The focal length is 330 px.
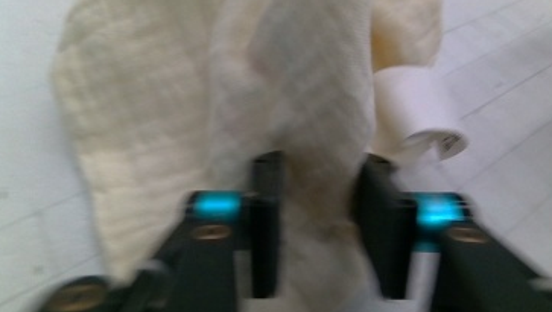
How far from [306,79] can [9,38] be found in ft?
0.505

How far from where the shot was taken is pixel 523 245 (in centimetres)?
12.0

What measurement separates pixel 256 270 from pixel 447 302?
0.039m

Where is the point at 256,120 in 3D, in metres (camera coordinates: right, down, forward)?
(-0.005, -0.009, 0.089)

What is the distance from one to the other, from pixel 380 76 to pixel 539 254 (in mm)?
93

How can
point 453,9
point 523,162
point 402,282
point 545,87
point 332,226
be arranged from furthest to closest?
point 453,9, point 545,87, point 523,162, point 332,226, point 402,282

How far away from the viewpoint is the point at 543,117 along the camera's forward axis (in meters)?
0.157

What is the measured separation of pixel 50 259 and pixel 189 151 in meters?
0.056

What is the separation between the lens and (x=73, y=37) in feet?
0.331

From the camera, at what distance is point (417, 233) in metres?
0.070

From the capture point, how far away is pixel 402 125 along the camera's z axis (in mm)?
91

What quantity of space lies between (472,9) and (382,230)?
19.3cm

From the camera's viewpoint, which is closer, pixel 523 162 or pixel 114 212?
pixel 114 212

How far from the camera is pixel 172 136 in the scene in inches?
4.12

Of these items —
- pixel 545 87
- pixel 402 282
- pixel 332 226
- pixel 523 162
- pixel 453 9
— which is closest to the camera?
pixel 402 282

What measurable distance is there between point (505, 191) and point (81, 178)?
164mm

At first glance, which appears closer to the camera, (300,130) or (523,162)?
(300,130)

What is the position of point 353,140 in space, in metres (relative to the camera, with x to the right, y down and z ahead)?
(0.020, -0.004, 0.083)

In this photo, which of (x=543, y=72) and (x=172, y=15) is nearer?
(x=172, y=15)

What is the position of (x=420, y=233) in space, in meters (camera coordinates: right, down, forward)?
(0.031, 0.017, 0.070)

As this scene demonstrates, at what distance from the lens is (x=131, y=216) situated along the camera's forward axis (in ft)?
0.315

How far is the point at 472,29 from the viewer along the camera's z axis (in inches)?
7.54

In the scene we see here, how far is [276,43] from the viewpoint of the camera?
0.081 m
